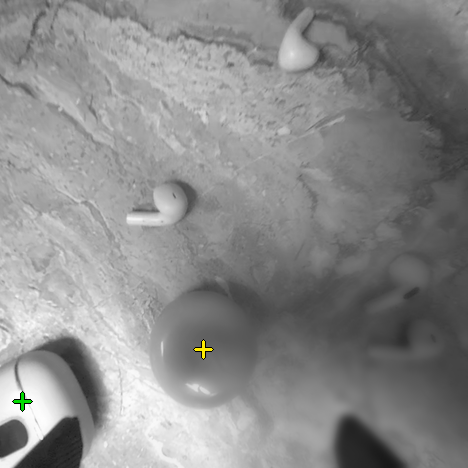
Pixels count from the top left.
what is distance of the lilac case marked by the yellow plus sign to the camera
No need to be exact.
147 mm
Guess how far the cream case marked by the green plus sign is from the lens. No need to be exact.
139 mm
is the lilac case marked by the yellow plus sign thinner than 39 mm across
Nope
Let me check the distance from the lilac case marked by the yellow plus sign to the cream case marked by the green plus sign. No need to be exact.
81 mm
